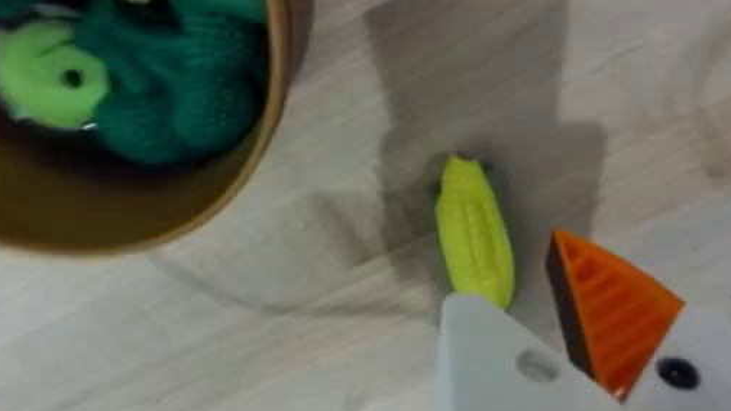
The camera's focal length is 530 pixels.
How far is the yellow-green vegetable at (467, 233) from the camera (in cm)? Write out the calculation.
Physical size: about 3.2 cm
Endpoints: (440, 241), (506, 224)
Size in pixels = sqrt((506 - 440)^2 + (241 - 224)^2) = 68 px
Distance = focal length * physical size / size in pixels = 530 * 3.2 / 68 = 24.9 cm
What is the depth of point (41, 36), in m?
0.20
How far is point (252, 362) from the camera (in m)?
0.30
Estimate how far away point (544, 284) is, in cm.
29.2
